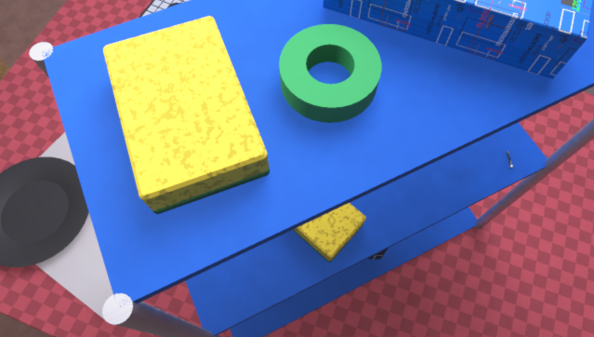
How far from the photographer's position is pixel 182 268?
258 mm

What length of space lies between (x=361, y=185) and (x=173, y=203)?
113 mm

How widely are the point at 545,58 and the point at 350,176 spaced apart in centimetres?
15.4

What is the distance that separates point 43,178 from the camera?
2.736 ft

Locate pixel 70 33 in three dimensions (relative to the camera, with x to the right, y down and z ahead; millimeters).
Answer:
(-494, -295, 982)

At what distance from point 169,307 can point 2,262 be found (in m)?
0.290

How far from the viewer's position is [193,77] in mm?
277

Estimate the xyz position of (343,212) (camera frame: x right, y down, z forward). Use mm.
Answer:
(53, 49, 506)

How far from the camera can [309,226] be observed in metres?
0.500

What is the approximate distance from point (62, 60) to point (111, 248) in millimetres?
145

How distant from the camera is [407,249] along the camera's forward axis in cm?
77.1

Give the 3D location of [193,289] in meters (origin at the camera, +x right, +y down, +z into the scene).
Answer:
(-0.113, 0.132, 0.501)

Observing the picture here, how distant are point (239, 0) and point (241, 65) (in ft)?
0.201

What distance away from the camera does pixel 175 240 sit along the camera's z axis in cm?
26.4

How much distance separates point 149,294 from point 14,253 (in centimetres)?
65.5

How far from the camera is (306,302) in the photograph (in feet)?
2.425

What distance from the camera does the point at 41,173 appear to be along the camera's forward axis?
834 millimetres

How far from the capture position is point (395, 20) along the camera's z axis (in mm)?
317
